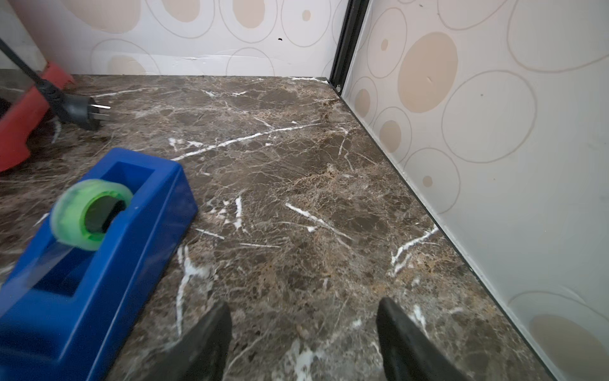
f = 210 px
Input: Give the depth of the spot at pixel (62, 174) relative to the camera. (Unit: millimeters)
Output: The depth is 228 millimeters.
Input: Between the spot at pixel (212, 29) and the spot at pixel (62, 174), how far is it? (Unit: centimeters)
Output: Roughly 32.2 centimeters in a straight line.
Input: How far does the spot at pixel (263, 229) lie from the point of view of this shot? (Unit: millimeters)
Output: The camera is 228 millimeters from the spot at pixel (263, 229).
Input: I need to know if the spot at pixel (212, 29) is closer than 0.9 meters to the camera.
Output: yes
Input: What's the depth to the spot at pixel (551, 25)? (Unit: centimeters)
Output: 21.0 centimeters or so.
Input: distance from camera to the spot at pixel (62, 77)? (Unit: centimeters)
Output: Its depth is about 27.6 centimeters.
